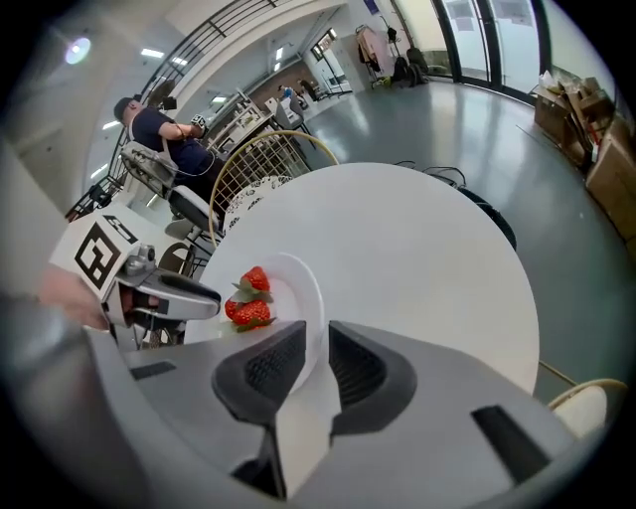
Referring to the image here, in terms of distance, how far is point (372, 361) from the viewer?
0.060 m

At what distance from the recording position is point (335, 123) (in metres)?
2.229

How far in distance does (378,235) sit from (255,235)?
0.200 meters

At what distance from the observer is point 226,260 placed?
26.8cm

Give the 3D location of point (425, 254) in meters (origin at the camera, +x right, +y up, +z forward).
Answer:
(0.088, -0.003, 0.107)

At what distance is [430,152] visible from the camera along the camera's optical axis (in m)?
1.061

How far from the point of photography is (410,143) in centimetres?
122.3

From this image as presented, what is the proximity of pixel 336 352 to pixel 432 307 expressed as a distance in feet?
0.248

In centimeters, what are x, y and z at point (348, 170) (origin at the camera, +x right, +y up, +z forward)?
(4.5, 11.8, 20.1)

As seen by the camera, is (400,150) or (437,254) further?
(400,150)

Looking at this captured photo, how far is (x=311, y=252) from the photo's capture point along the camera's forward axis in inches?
6.69

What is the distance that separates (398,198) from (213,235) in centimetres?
63.2

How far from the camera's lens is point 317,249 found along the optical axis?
16.8 cm

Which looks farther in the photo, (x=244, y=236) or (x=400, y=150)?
(x=400, y=150)

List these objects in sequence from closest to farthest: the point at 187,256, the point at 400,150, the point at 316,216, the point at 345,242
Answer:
the point at 345,242 < the point at 316,216 < the point at 400,150 < the point at 187,256

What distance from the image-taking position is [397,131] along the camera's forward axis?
1398 millimetres

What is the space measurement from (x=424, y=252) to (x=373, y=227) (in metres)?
0.054

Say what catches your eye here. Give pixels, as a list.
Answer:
- plate (299,283)
